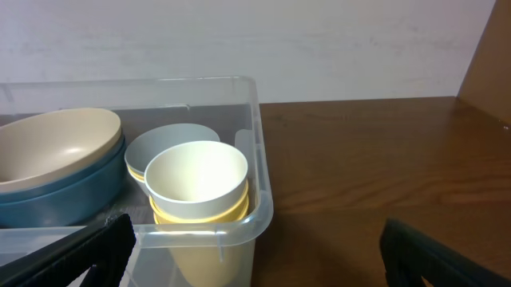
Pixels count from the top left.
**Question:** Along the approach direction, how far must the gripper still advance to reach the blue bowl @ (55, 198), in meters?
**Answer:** ~0.142 meters.

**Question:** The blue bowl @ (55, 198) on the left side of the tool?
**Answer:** Yes.

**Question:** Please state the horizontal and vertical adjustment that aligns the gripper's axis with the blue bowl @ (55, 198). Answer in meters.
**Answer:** Left by 0.204 meters; down by 0.091 meters.

